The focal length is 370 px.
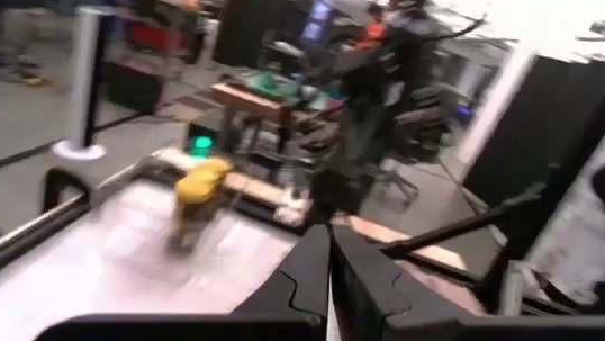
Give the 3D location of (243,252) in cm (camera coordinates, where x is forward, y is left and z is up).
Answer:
(60.5, 9.9, -13.7)

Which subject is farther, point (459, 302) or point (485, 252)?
point (485, 252)

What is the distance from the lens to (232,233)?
0.65 metres

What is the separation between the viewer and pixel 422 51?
1.463 ft

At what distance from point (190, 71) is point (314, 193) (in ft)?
15.66

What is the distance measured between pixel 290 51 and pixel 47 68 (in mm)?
2530

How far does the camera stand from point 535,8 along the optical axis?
4118 millimetres

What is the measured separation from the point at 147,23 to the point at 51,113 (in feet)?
6.64

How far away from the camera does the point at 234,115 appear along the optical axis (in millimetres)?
1755

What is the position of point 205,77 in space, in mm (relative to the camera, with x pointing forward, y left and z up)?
(4981, 1329, 1272)

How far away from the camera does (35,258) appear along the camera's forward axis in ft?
1.48

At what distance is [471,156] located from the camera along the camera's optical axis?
4.52m

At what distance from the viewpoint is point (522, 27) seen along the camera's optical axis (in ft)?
13.81

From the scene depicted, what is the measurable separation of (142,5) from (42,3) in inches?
39.83

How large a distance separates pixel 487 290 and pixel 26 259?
74.7 cm

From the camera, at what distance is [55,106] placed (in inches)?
117.61

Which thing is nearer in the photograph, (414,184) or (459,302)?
(459,302)

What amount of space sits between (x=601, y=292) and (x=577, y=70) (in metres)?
3.27

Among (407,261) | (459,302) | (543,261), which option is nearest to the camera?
(459,302)

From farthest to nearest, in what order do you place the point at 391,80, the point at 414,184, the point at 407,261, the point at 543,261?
1. the point at 414,184
2. the point at 543,261
3. the point at 407,261
4. the point at 391,80

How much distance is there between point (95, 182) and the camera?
0.61 meters

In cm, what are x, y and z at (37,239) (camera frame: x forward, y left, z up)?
(47.7, 35.5, -9.2)

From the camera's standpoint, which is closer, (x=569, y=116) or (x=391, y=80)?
(x=391, y=80)
